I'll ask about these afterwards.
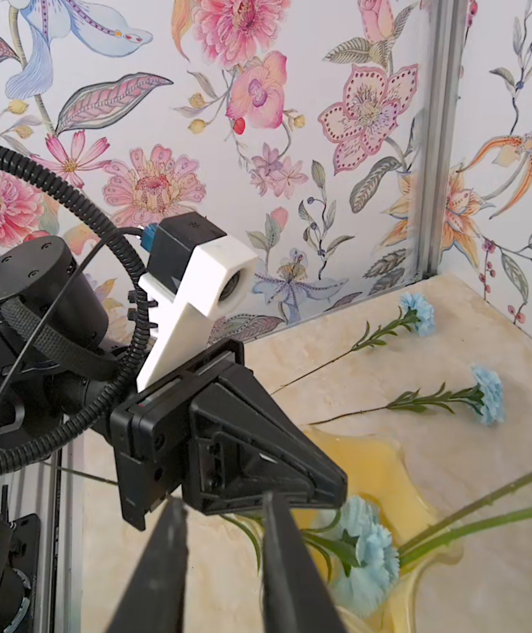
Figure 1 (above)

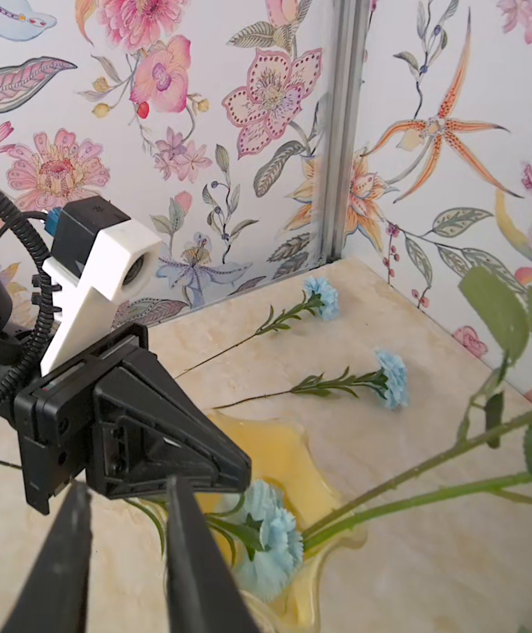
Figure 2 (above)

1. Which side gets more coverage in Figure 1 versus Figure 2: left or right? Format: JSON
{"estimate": "left"}
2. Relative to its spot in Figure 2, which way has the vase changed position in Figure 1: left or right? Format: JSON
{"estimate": "right"}
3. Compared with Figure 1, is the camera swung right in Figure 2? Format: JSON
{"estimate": "yes"}
